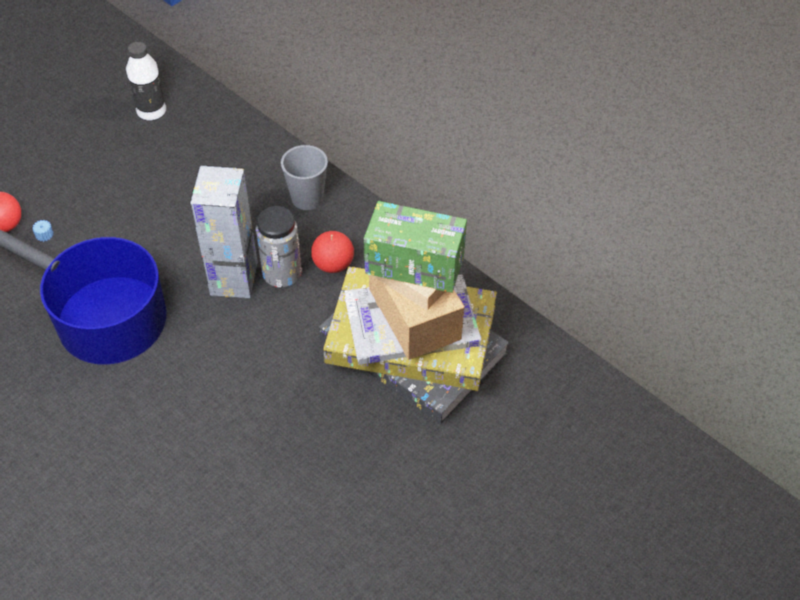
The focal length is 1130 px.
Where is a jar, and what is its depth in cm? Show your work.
Location: (278, 246)
Edges: (259, 249), (298, 243)
Apparent size = sqrt((298 - 259)**2 + (249 - 243)**2) = 39 px
Actual size ~ 5.8 cm
Distance = focal length * actual size / apparent size = 1130 * 5.8 / 39 = 168.1 cm
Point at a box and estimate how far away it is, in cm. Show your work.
Location: (415, 246)
Edges: (365, 236), (463, 257)
Apparent size = sqrt((463 - 365)**2 + (257 - 236)**2) = 100 px
Actual size ~ 13.3 cm
Distance = focal length * actual size / apparent size = 1130 * 13.3 / 100 = 150.3 cm
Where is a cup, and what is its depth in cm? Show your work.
Location: (305, 175)
Edges: (304, 145), (304, 209)
Apparent size = 209 - 145 = 64 px
Actual size ~ 10.4 cm
Distance = focal length * actual size / apparent size = 1130 * 10.4 / 64 = 183.6 cm
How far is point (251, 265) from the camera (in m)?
1.748
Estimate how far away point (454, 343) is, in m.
1.609
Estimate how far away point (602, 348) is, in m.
2.499
